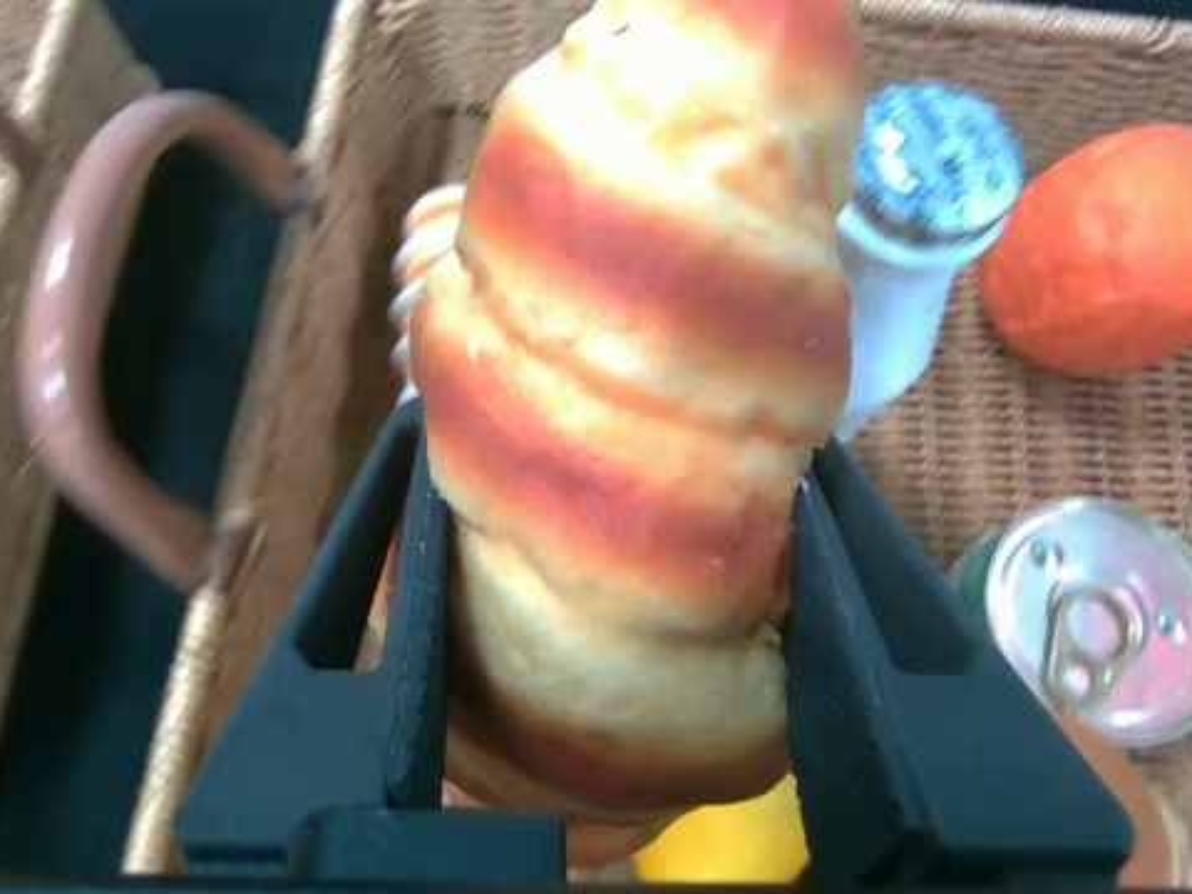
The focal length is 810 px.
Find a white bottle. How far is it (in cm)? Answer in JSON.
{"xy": [907, 224], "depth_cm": 13.1}
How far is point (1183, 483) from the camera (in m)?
0.274
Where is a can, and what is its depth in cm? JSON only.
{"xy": [1093, 622], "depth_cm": 21.9}
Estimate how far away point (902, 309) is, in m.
0.150
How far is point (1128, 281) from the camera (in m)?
0.227
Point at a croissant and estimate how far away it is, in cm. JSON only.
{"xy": [646, 371], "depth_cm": 8.4}
